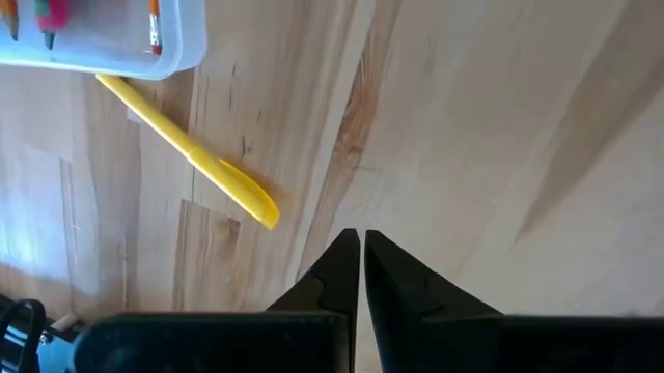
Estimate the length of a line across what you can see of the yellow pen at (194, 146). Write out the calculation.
Real size ≈ 13.0 cm
Edge pixels: (112, 76), (278, 219)
Apparent size = √((278 - 112)² + (219 - 76)²) = 219 px
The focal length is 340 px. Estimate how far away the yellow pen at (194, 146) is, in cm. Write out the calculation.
Depth = focal length × real size / apparent size = 340 × 13.0 / 219 = 20.2 cm
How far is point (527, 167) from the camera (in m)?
0.16
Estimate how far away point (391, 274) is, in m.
0.07
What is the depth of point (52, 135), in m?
0.23
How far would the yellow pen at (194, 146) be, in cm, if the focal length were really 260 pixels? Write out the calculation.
Depth = focal length × real size / apparent size = 260 × 13.0 / 219 = 15.4 cm
